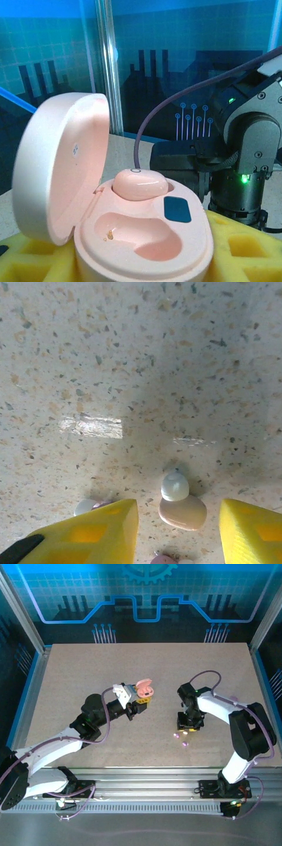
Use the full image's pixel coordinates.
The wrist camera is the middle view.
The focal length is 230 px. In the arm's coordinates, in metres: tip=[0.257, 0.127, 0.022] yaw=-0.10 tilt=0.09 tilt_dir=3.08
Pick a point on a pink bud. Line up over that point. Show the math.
Pink bud: pixel (184, 513)
Where the gripper would land: (178, 510)
Gap right in the picture ≈ 0.003 m
Gap up in the picture ≈ 0.002 m
Picture right, in the arm's axes = (cos(yaw), sin(yaw)) = (cos(-0.10), sin(-0.10)) = (0.995, -0.100)
Picture up, in the arm's axes = (-sin(yaw), cos(yaw)) = (0.100, 0.995)
Move = gap right × picture right + gap up × picture up = 0.003 × (0.995, -0.100) + 0.002 × (0.100, 0.995) = (0.003, 0.002) m
Goal = tip + move = (0.257, 0.127) + (0.003, 0.002) = (0.260, 0.129) m
Length of the move = √(0.003² + 0.002²) = 0.004 m
Lined up already (within 0.02 m)? 0.004 < 0.02, so yes
